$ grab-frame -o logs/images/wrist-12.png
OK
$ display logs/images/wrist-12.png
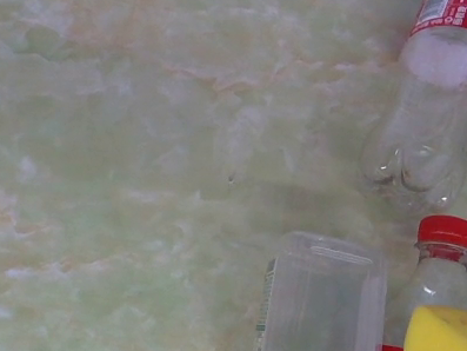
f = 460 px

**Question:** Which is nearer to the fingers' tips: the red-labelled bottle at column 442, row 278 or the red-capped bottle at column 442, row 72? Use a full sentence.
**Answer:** The hand is nearer to either the red-labelled bottle at column 442, row 278 or the red-capped bottle at column 442, row 72, and that one is the red-labelled bottle.

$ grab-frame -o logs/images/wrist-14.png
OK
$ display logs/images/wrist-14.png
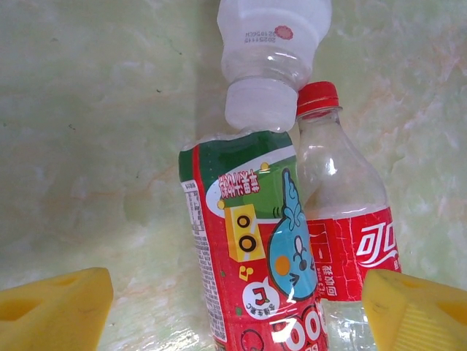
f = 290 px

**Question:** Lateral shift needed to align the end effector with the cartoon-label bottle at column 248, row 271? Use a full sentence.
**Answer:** The left-right offset of the cartoon-label bottle at column 248, row 271 with respect to the end effector is 0.5 cm right.

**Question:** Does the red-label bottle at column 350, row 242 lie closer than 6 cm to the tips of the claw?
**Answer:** No

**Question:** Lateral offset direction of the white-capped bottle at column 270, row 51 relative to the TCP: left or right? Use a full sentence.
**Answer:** To reach the white-capped bottle at column 270, row 51, the hand has to go right.

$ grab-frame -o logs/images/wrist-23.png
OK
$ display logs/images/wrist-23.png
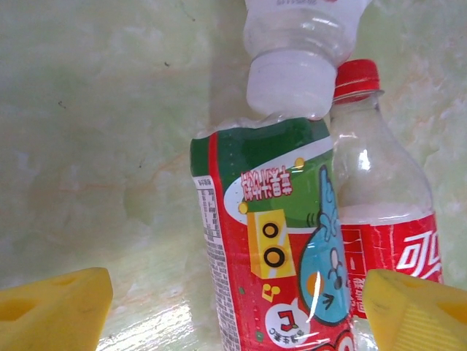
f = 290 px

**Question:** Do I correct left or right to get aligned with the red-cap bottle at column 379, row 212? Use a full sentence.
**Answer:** With the gripper as reference, the red-cap bottle at column 379, row 212 sits to the right.

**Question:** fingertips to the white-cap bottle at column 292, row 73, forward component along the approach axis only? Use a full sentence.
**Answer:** Only counting the approach direction, the white-cap bottle at column 292, row 73 is forward of the fingertip plane by 5.6 cm.

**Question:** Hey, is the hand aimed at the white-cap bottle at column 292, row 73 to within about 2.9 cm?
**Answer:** No

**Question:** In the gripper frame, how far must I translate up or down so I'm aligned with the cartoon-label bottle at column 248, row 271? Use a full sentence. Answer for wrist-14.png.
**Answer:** In the tool frame, the up-or-down offset from the tool line to the cartoon-label bottle at column 248, row 271 is 2.7 cm down.

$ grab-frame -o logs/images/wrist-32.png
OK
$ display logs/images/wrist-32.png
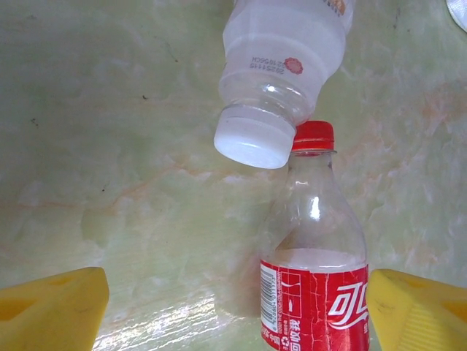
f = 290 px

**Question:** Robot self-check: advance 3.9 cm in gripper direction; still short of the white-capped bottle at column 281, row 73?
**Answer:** Yes

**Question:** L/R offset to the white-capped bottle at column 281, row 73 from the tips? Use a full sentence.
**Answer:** The lateral move that lines the hand up with the white-capped bottle at column 281, row 73 is 1.9 cm right.

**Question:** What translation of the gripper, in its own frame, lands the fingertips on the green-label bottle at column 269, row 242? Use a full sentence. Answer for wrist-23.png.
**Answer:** Measured from the fingertips in the gripper frame, the green-label bottle at column 269, row 242 lies 1.2 cm right, 0.2 cm up and 0.9 cm forward.

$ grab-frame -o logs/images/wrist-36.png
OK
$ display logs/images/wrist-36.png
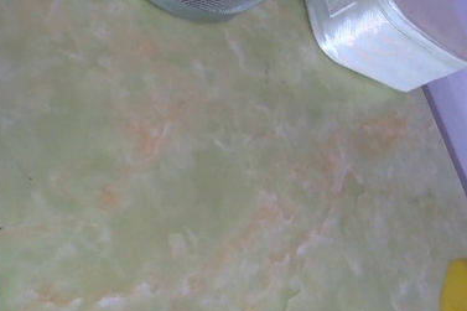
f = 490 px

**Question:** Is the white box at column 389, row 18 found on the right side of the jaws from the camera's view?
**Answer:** Yes

